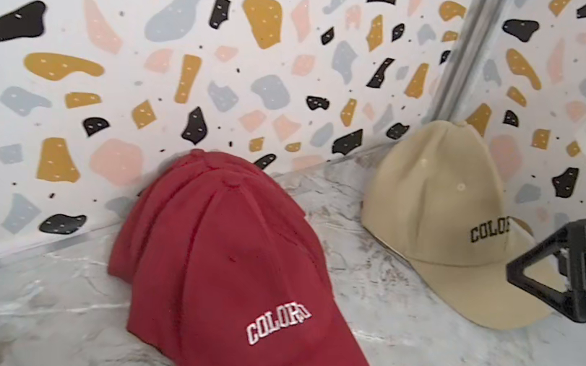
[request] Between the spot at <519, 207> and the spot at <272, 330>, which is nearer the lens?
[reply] spot at <272, 330>
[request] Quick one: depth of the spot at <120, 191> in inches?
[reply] 20.9
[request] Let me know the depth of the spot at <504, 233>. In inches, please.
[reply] 21.6
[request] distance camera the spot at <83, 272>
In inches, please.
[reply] 18.5
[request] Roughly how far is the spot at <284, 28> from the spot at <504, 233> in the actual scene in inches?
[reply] 12.6
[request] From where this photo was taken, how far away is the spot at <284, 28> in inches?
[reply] 21.1
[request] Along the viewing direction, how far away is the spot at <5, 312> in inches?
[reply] 16.6
